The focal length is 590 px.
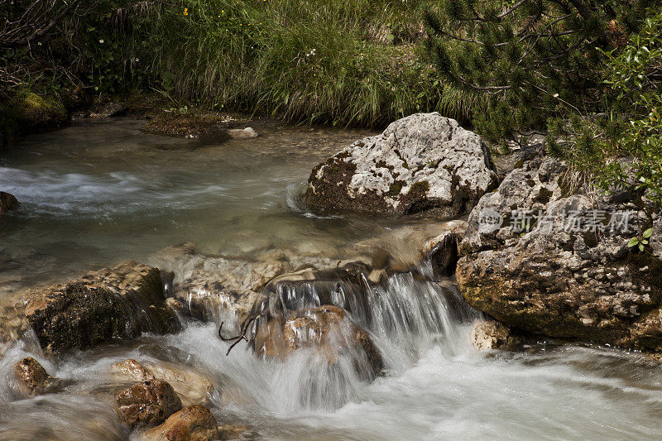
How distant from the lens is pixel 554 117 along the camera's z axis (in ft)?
15.6

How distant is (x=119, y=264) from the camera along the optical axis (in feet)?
14.8

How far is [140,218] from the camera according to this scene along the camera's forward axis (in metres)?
5.58

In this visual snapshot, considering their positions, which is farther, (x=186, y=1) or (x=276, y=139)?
(x=186, y=1)

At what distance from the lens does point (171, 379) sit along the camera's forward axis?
3615 millimetres

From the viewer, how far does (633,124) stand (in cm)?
365

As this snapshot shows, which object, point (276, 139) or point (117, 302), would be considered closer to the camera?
point (117, 302)

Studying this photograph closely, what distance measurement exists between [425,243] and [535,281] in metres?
1.02

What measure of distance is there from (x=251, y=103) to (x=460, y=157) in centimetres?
538

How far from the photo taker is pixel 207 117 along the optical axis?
31.6 feet

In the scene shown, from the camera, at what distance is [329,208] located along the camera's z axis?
18.9ft

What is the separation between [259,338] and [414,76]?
587 centimetres

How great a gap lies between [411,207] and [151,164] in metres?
3.64

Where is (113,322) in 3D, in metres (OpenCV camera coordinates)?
(-1.48, 0.69, 4.02)

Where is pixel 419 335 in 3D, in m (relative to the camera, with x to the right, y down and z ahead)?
(0.66, 0.86, 4.41)

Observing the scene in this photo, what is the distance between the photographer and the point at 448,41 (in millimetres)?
8859

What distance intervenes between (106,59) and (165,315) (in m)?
7.68

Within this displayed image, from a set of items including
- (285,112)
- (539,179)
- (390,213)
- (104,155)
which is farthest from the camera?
(285,112)

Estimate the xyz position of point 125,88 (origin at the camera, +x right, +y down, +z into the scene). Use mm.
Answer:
(-3727, -2400, 10695)

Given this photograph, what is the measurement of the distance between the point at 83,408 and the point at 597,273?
3299 mm

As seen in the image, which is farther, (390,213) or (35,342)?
(390,213)

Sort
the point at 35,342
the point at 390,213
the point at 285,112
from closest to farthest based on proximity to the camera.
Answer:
the point at 35,342 < the point at 390,213 < the point at 285,112

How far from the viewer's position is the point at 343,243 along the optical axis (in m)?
4.94
